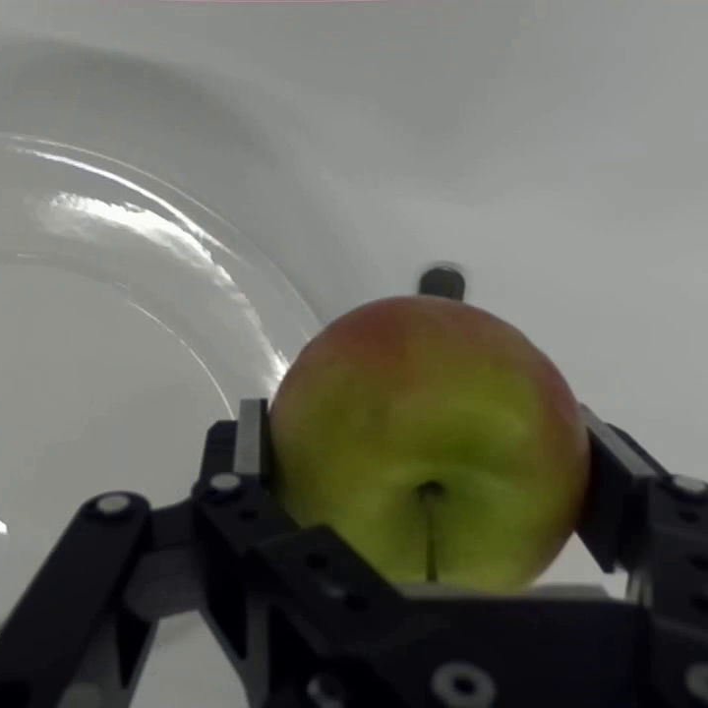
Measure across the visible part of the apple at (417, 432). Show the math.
Real size ≈ 6.7 cm
Endpoints: (298, 356), (572, 531)
Apparent size = √((572 − 298)² + (531 − 356)²) = 325 px
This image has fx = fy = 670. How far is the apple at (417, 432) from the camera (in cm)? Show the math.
Depth = focal length × real size ÷ apparent size = 670 × 6.7 ÷ 325 = 13.8 cm
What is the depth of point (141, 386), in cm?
25.5
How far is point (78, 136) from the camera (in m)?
0.239
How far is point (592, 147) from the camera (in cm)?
22.4
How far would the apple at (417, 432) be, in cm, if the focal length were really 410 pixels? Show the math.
Depth = focal length × real size ÷ apparent size = 410 × 6.7 ÷ 325 = 8.5 cm
